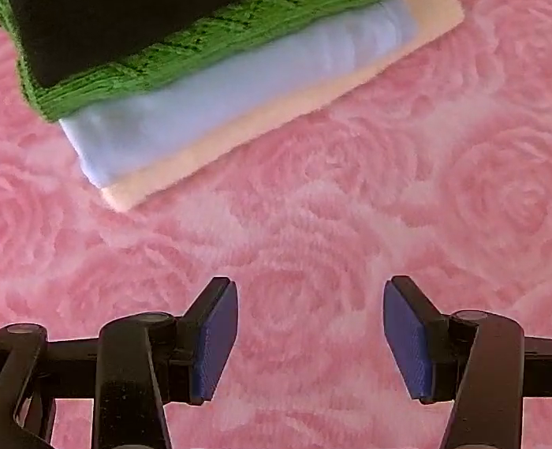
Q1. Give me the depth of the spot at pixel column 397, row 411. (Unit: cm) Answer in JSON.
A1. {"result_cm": 37}

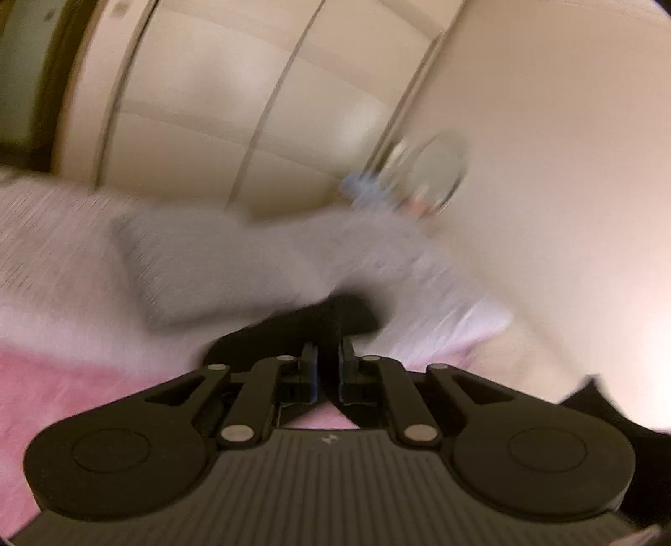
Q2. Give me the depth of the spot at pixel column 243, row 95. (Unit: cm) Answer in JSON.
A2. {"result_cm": 154}

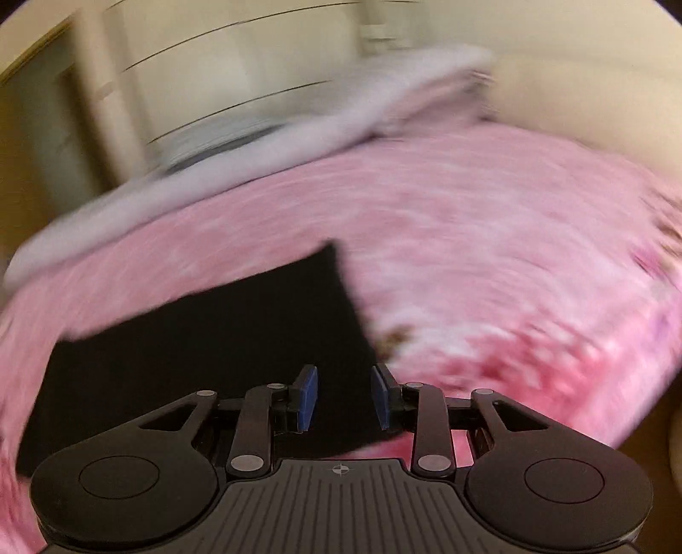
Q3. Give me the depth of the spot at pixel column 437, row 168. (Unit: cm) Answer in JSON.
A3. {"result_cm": 61}

